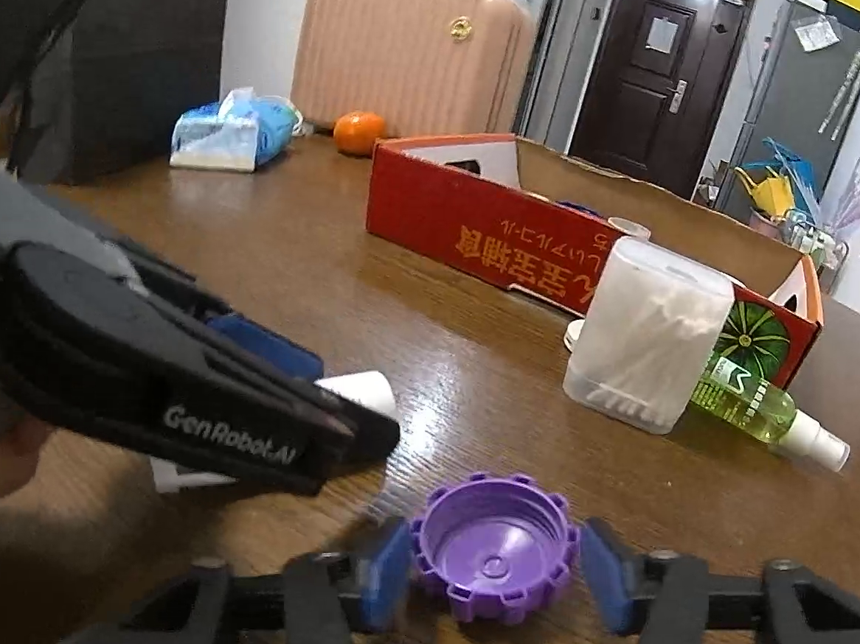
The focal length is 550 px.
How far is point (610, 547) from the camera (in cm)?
11.1
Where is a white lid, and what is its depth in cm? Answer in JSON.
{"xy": [805, 438], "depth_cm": 26.8}
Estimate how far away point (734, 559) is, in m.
0.210
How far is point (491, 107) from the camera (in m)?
0.619
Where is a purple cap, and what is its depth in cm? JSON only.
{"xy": [494, 541], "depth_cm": 15.2}
